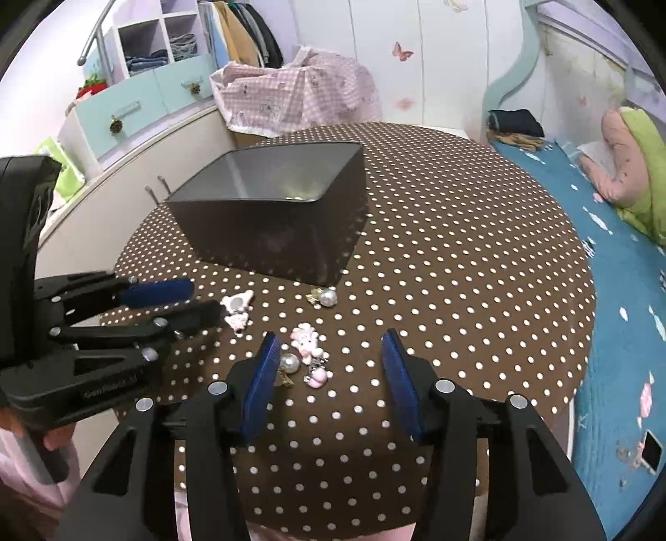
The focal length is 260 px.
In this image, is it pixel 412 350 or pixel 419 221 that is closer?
pixel 412 350

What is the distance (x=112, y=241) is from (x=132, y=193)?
17.8 cm

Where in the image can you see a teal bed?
(616, 266)

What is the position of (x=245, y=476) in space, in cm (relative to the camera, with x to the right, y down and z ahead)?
(-4.3, 10.5, 10.0)

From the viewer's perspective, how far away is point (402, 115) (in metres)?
1.37

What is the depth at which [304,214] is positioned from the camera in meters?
0.14

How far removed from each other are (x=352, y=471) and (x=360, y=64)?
5.358 ft

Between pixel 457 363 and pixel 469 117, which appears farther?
pixel 469 117

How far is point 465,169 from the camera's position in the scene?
27.1 cm

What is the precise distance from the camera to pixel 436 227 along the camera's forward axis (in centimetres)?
20.4

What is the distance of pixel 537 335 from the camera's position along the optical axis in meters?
0.12

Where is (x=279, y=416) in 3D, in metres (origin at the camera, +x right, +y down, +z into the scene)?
(-0.026, 0.075, 0.123)

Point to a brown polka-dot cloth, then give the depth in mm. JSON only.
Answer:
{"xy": [458, 258], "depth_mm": 178}

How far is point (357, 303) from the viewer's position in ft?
0.55

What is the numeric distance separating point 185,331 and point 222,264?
0.10 m

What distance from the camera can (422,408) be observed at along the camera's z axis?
6.7cm

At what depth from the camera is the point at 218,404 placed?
2.65 inches

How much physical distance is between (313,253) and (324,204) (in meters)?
0.03

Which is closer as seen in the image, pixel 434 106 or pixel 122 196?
pixel 122 196
